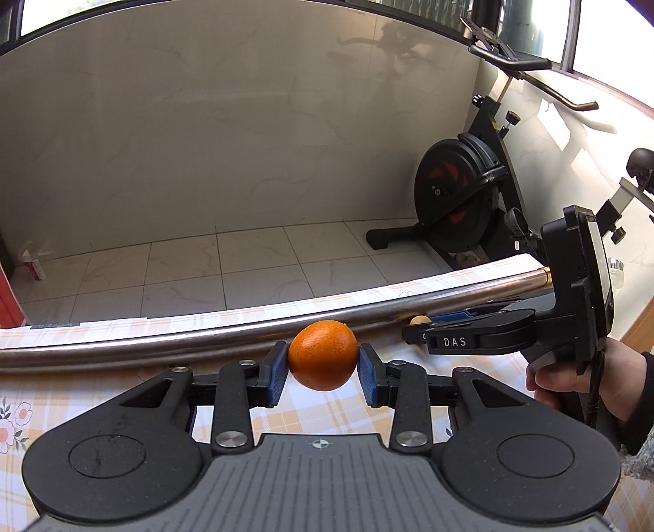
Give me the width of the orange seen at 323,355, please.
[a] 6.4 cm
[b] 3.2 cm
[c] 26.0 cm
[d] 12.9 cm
[b]
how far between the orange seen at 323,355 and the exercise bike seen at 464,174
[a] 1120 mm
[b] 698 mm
[a]
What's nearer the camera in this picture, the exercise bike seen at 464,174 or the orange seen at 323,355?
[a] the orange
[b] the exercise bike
[a]
